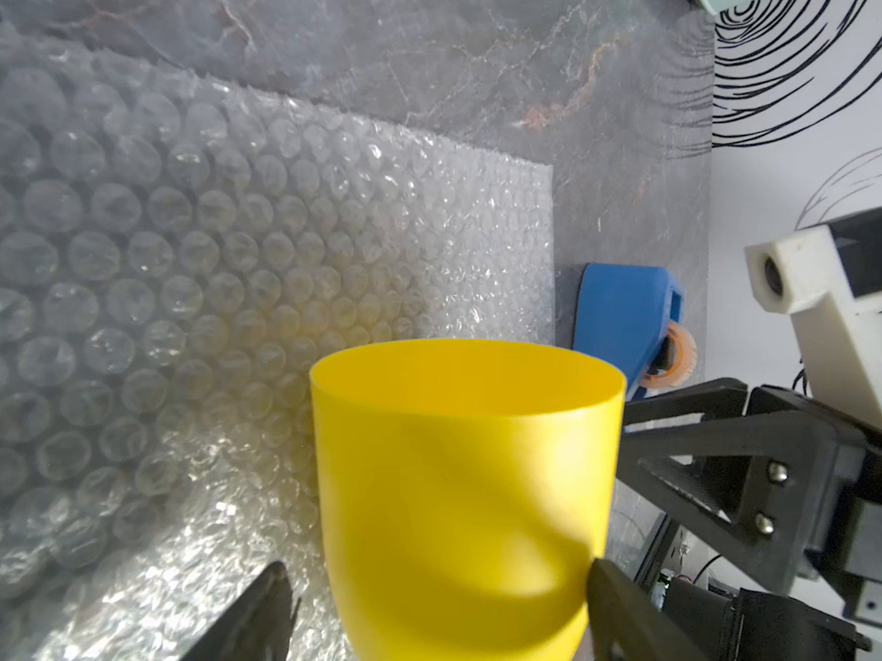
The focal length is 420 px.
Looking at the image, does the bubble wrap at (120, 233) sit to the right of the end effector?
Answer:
No.
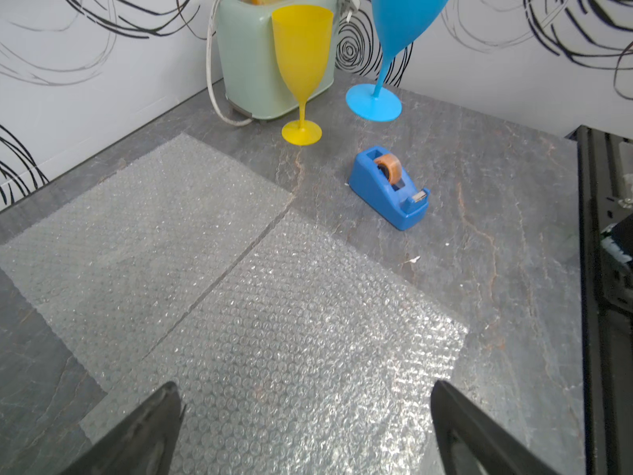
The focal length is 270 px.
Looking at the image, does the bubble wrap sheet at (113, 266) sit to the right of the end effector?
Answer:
No.
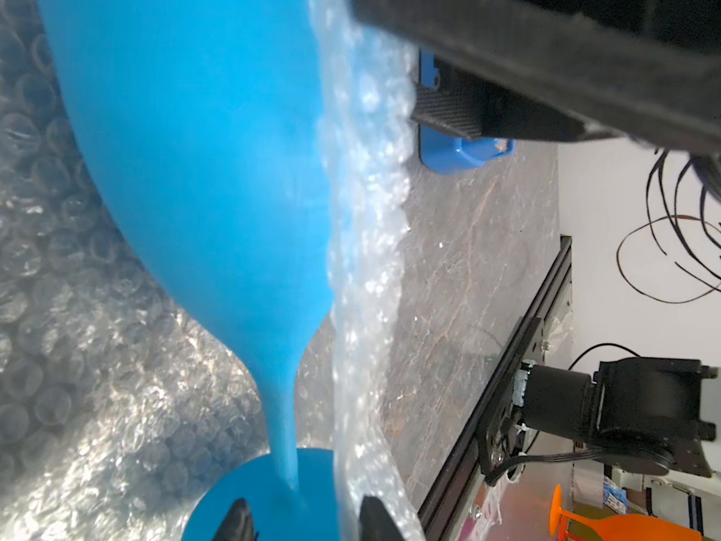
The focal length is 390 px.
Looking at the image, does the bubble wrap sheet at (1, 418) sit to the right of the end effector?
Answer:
No.
